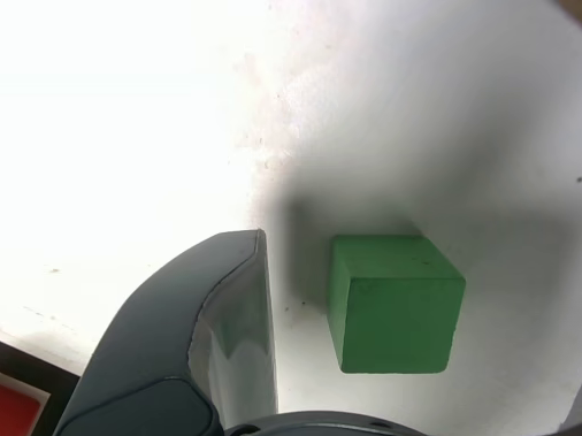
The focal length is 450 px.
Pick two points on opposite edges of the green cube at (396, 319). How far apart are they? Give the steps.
True span ≈ 5.4 cm
Edges: (396, 236), (396, 372)
Apparent span = 372 - 236 = 136 px
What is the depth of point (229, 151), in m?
0.171
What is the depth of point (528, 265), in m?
0.192
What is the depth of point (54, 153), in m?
0.172
